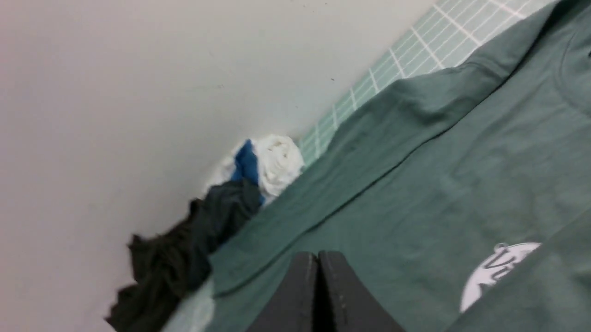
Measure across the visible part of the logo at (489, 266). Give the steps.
Real size ≈ 1.7 cm
Opposite edges: (484, 260), (500, 278)
Size in the image = sqrt((500 - 484)^2 + (278 - 260)^2) = 24 px
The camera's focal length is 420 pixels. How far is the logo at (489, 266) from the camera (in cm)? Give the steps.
Depth = focal length * real size / size in the image = 420 * 1.7 / 24 = 29.8 cm
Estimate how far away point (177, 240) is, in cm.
86.5
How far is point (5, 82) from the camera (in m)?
0.752
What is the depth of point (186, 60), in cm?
74.1
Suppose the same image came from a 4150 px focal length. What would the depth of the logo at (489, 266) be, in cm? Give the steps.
Depth = focal length * real size / size in the image = 4150 * 1.7 / 24 = 294.0 cm
